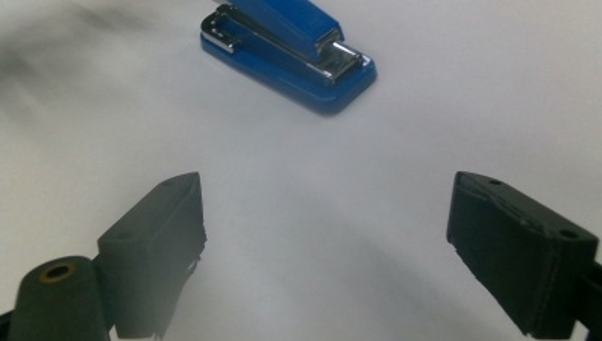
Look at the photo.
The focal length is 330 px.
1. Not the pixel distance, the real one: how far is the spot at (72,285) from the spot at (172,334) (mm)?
91 mm.
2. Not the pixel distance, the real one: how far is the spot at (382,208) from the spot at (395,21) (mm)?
153 mm.
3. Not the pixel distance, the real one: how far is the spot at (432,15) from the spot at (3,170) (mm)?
303 mm.
